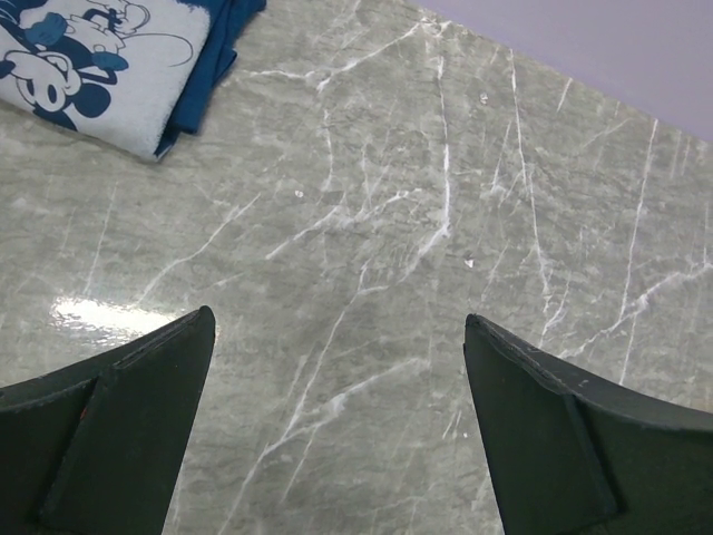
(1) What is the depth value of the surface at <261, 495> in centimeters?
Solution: 31.4 cm
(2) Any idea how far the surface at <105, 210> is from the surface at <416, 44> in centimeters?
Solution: 35.8 cm
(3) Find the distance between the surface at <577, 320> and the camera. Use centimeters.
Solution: 45.5 cm
